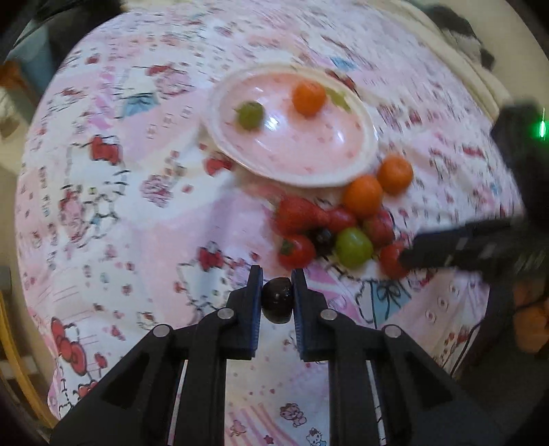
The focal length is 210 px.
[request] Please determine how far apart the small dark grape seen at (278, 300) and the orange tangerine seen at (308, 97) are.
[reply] 21.8 centimeters
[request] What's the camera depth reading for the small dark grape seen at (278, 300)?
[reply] 10.0 centimeters
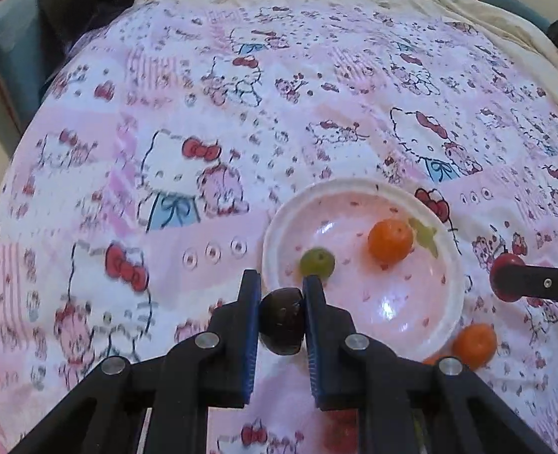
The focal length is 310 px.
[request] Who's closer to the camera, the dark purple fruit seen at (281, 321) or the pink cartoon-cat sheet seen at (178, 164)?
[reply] The dark purple fruit
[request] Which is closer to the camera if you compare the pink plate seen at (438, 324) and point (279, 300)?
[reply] Point (279, 300)
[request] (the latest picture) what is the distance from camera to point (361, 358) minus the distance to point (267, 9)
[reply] -55.6 centimeters
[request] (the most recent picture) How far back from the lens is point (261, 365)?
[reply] 21.8 centimeters
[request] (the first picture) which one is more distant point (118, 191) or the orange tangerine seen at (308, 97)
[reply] The orange tangerine seen at (308, 97)
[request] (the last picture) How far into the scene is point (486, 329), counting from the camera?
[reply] 22.6 centimeters
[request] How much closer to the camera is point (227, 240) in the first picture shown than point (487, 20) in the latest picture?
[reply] 49.9 centimeters
